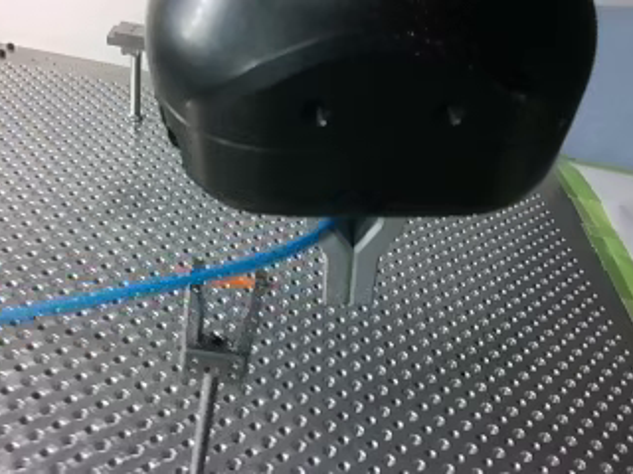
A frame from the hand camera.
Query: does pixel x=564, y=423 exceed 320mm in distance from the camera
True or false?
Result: true
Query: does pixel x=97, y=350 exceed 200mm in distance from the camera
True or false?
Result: true
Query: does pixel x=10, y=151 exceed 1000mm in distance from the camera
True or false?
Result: false
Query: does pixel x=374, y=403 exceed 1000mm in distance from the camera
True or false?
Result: false
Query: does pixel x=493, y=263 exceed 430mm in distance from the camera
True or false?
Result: true
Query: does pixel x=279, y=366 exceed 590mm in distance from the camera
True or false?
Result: false
